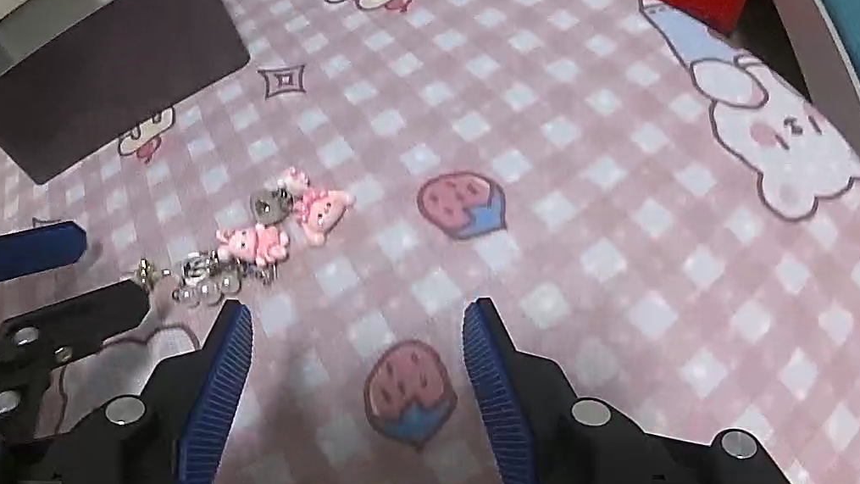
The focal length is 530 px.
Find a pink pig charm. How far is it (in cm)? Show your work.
Location: (261, 246)
Edge pixels: (219, 245), (287, 245)
Size in the image = 287 - 219 = 68 px
Real size ≈ 2.5 cm
Distance from the camera = focal length * real size / size in the image = 530 * 2.5 / 68 = 19.5 cm
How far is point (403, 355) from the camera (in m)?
0.152
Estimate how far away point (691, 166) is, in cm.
16.0
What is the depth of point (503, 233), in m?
0.167
